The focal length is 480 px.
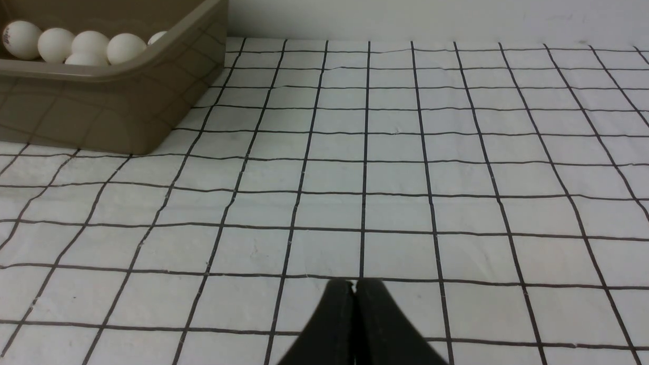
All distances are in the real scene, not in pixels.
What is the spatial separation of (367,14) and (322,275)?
347 mm

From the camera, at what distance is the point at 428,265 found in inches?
11.47

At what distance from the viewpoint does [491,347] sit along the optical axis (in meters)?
0.248

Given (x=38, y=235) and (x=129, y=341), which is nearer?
(x=129, y=341)

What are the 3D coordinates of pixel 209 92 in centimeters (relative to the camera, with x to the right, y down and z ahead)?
(-11.2, -8.7, 47.2)

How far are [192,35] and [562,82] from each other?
344 mm

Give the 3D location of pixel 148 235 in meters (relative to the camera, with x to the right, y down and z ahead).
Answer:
(-0.117, 0.035, 0.323)

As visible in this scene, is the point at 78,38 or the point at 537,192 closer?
the point at 537,192

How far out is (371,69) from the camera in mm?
496

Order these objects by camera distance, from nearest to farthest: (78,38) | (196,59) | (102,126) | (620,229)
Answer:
(620,229)
(102,126)
(196,59)
(78,38)

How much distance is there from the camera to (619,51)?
1.650 feet

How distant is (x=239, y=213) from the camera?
1.104 feet

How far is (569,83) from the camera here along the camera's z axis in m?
0.456

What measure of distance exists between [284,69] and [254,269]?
27.0 centimetres

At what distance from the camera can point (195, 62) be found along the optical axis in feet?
1.391

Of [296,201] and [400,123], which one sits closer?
[296,201]

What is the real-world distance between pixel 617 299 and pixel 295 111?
290 mm

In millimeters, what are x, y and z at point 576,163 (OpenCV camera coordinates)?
(193, -15, 362)

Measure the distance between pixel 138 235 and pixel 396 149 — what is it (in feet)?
0.668

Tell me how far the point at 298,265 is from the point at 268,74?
261 mm

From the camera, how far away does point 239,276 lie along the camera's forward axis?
0.292 meters

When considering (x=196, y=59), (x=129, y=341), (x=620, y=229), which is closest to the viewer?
(x=129, y=341)

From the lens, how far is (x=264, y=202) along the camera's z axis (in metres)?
0.343
